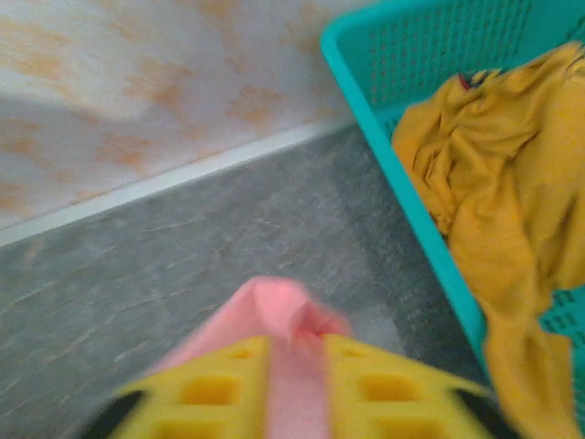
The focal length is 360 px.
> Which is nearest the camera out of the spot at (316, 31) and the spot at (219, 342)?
The spot at (219, 342), I think.
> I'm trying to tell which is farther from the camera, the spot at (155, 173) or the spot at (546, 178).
My answer is the spot at (155, 173).
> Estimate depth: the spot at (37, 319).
About 34.2 centimeters.
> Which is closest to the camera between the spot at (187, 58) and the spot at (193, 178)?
The spot at (187, 58) sits closer.
